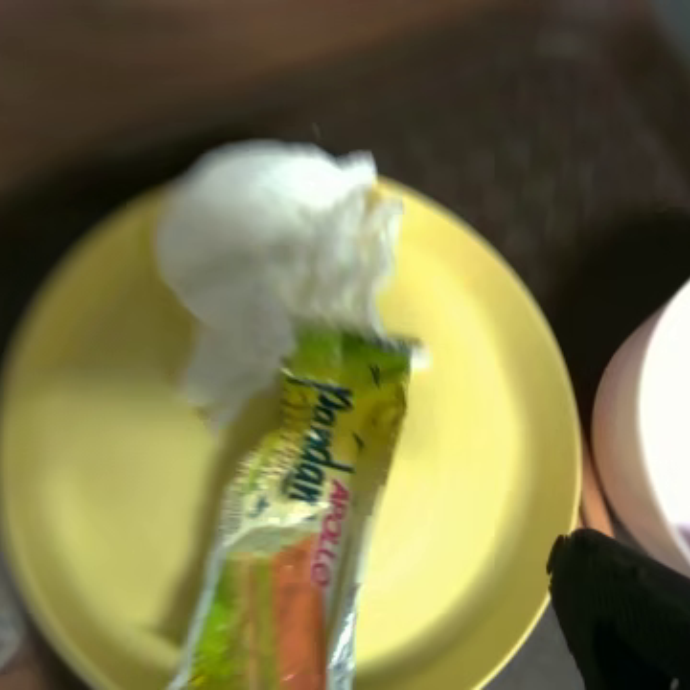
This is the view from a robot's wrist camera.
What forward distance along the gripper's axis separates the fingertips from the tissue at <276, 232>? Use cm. 12.4 cm.
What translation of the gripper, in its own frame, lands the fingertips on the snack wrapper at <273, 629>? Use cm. Right 0.7 cm; down 9.2 cm; forward 6.4 cm.
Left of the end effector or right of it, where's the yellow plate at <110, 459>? Left.
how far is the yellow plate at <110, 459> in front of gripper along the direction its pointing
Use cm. 10.4 cm.
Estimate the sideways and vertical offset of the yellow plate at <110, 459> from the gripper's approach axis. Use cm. Left 4.9 cm; down 5.6 cm.
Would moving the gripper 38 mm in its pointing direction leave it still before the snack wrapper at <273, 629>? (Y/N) Y.
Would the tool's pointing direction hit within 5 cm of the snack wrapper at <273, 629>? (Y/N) N.
